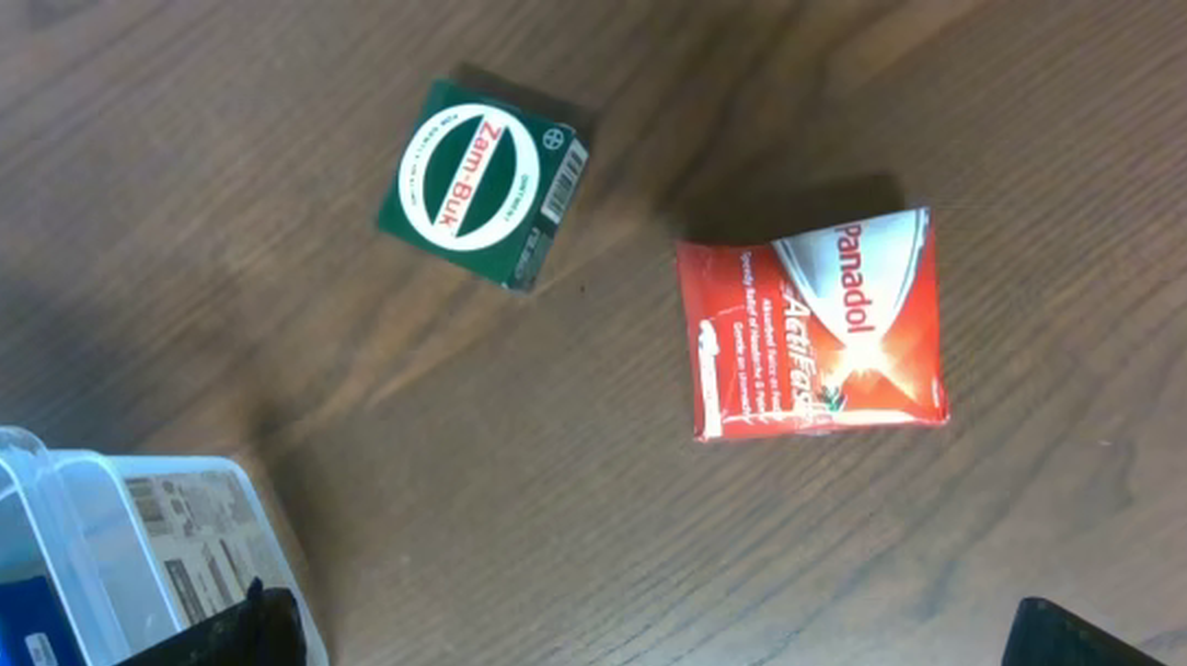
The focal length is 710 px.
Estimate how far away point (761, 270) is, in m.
0.23
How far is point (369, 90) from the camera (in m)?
0.30
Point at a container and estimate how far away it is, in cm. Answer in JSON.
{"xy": [145, 533], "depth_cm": 24.1}
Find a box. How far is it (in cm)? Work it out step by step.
Pixel: (491, 165)
Edge pixels: (406, 150), (561, 216)
Apparent size = sqrt((561 - 406)^2 + (216 - 150)^2) = 168 px
Physical size ≈ 6.4 cm
Distance from the camera = focal length * physical size / apparent size = 710 * 6.4 / 168 = 27.0 cm
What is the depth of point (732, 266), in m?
0.23
